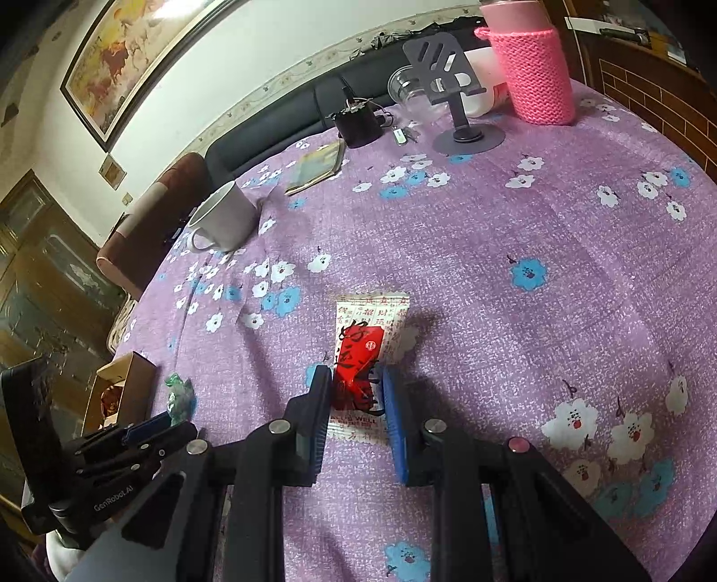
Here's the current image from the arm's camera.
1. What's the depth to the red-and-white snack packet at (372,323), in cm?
I'd estimate 13.1 cm.
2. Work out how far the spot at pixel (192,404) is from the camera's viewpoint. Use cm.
19.7 cm.
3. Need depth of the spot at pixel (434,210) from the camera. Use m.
Close to 0.195 m.
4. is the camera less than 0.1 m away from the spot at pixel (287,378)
No
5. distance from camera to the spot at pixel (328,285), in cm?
Somewhere near 19.7 cm.
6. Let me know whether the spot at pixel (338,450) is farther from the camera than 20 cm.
No
